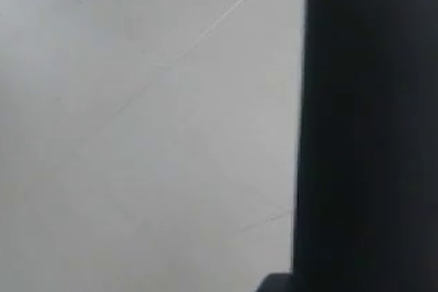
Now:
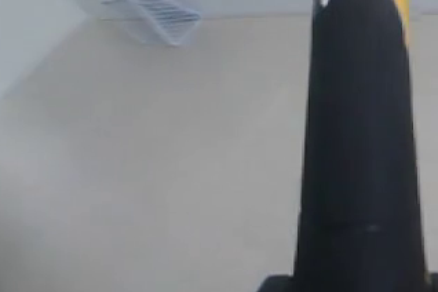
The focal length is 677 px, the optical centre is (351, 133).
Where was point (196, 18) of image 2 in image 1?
out of view
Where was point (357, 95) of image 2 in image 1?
moved
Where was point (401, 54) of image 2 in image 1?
moved
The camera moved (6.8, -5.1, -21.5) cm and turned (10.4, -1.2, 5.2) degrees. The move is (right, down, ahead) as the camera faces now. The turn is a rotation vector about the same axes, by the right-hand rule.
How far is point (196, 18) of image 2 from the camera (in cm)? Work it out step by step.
Match in image 1: out of view, so can't triangulate
Depth by eye ≈ 137.4 cm
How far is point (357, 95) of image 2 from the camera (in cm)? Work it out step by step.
Match in image 1: it moved, so can't triangulate
Depth by eye ≈ 10.6 cm
